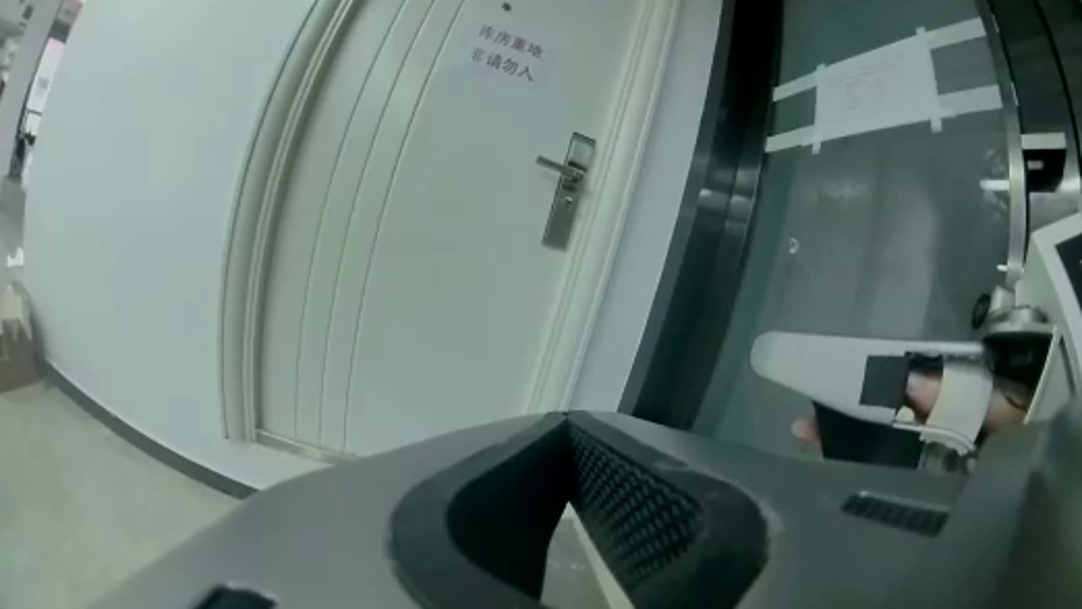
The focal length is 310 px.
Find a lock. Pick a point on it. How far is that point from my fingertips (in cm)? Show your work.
Where the fingertips would meet: pixel (586, 404), depth ~ 11.0 cm
Lock: pixel (566, 193), depth ~ 88.1 cm
Ahead = object depth - fingertip depth = 88.1 - 11.0 = 77.1 cm
Right of the fingertips ~ -0.4 cm
Down from the fingertips ~ -24.6 cm
Distance = sqrt(ahead**2 + right**2 + down**2) = sqrt(77.1**2 + (-0.4)**2 + (-24.6)**2) = 80.9 cm
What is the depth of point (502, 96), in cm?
80.8
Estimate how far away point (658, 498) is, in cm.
6.3
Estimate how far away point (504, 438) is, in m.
0.087
